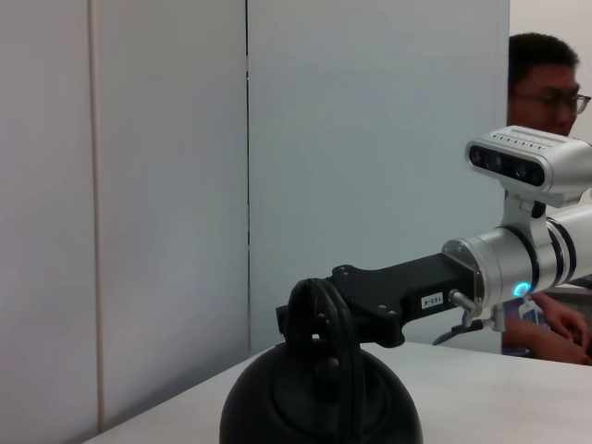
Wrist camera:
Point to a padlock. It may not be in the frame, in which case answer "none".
none
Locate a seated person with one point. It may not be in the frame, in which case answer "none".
(546,92)
